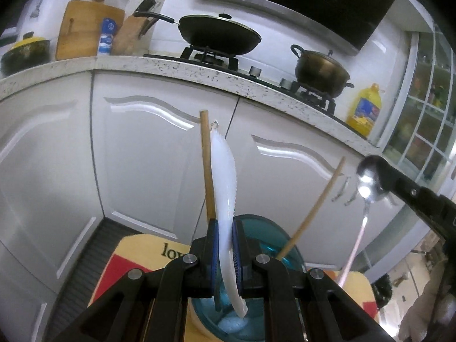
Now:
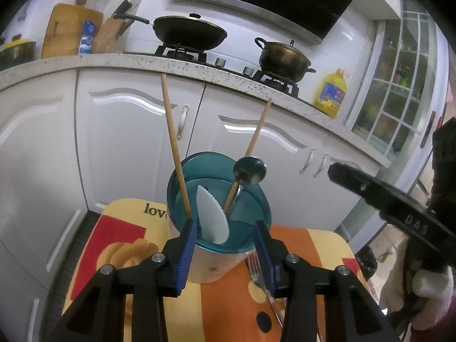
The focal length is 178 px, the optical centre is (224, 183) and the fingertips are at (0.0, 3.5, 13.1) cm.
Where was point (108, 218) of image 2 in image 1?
[121, 258]
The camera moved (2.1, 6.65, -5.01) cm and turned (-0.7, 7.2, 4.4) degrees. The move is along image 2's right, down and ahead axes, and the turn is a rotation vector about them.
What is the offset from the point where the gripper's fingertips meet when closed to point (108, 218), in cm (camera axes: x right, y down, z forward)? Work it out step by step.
In image 1: (121, 258)
Lens distortion: too large to triangulate
Depth by eye ≈ 25.1 cm
Right of the camera ≈ -19.6 cm
Down from the camera ≈ 6.0 cm
From the fingertips = (right, down, depth) - fingertips = (-19.6, 6.0, 25.1) - (0.0, 3.5, 13.1) = (-19.6, 2.5, 12.0) cm
Between the fingers? no
